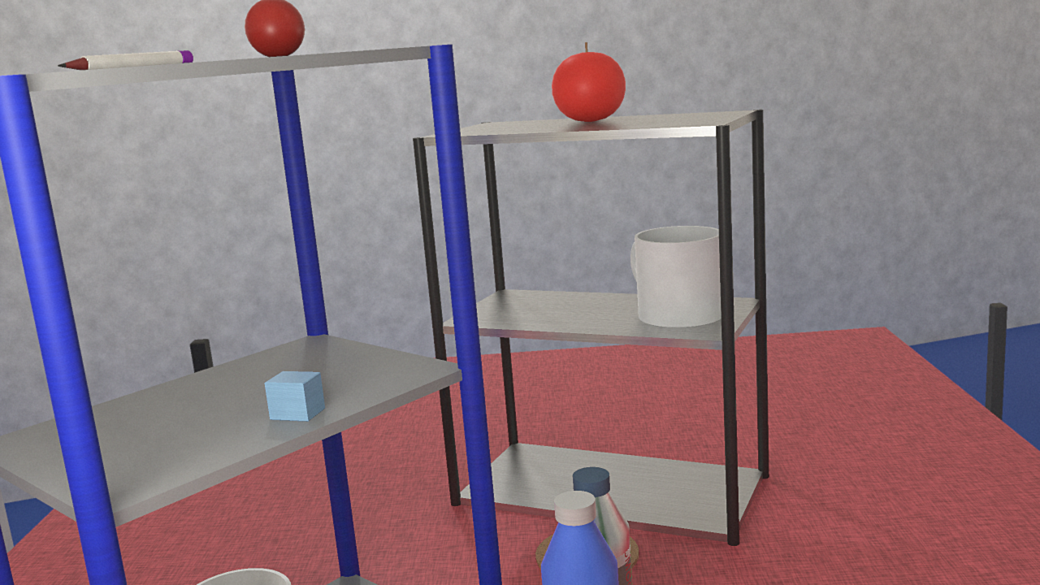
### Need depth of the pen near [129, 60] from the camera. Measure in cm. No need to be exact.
63 cm.

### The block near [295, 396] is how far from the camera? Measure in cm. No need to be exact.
67 cm.

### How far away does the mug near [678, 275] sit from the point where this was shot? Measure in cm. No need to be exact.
96 cm.

